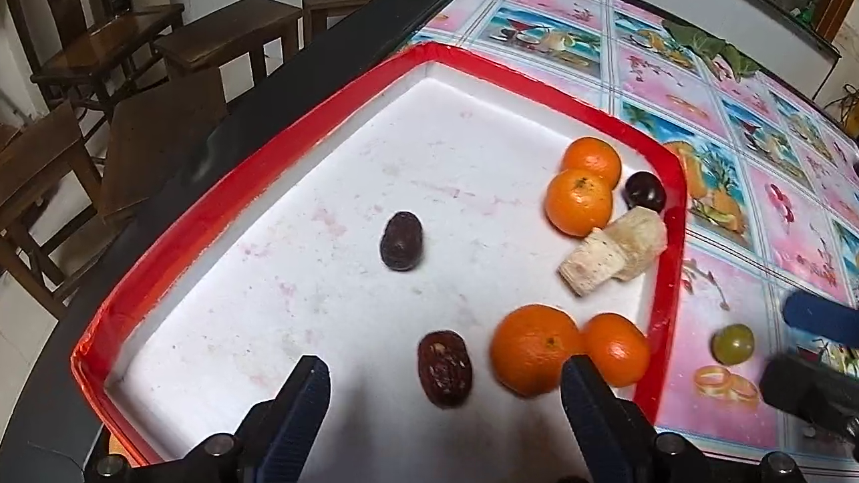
Going by the picture, should the green fruit seen at (733, 345) be shifted right or left to make it more off-centre?
A) right
B) left
Answer: A
Suppose the image were accidentally flipped horizontally. Would the green fruit seen at (733, 345) then show up to the left or right of the dark brown date seen at (444, 365)?
A) right
B) left
Answer: B
